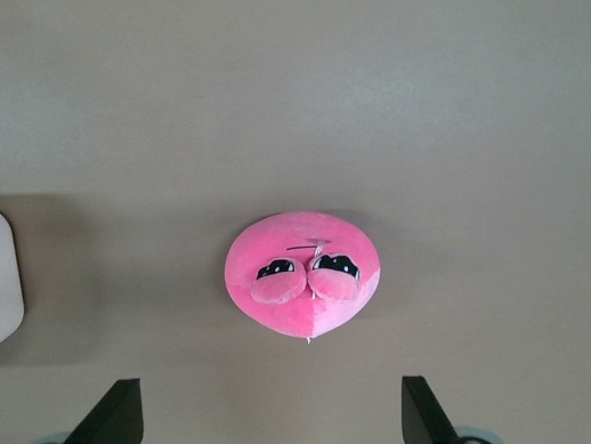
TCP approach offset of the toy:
274 mm
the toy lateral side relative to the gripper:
right
